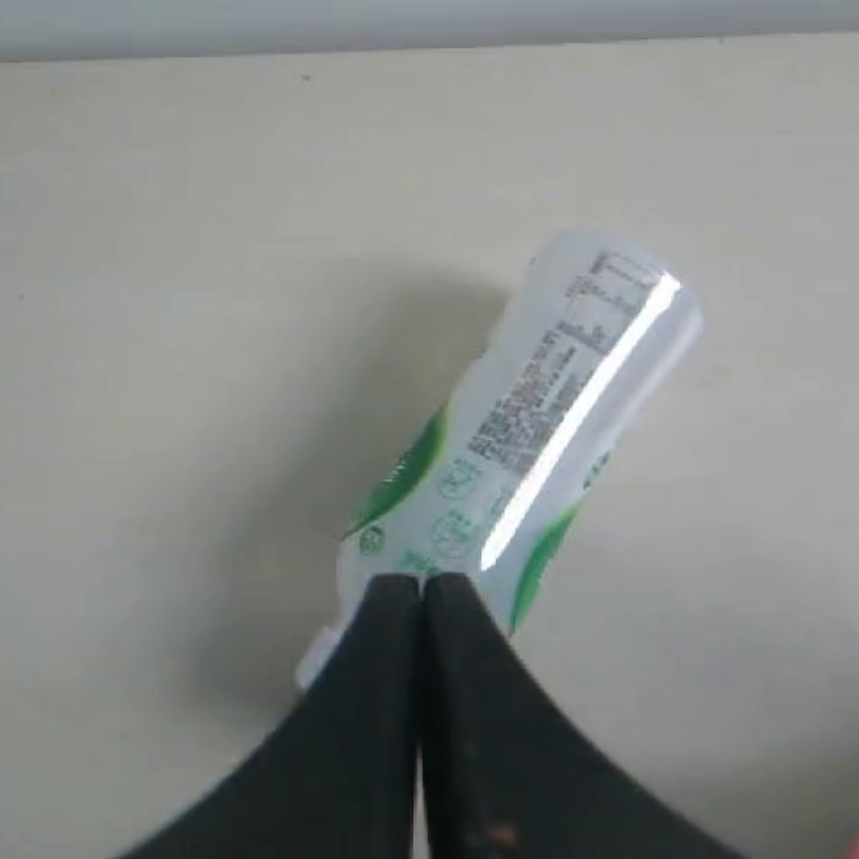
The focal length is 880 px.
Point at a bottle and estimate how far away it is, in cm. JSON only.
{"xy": [480, 501], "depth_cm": 26.2}
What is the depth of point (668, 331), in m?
0.284
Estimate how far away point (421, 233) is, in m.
0.361
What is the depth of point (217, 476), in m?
0.336
